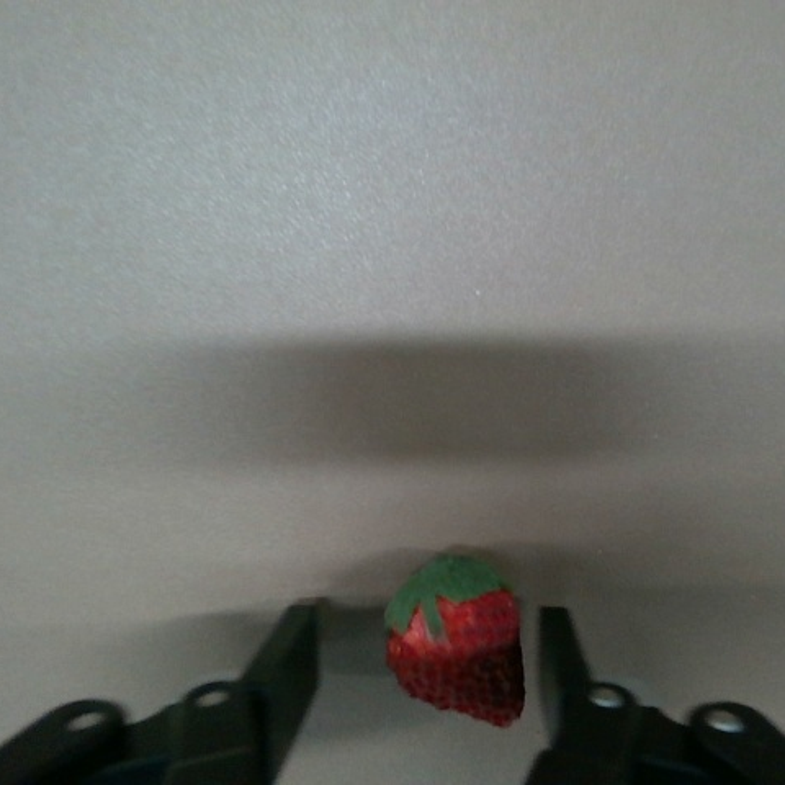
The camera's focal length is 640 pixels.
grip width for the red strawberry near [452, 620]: 2.9 centimeters
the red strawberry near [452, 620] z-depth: 13.5 centimeters
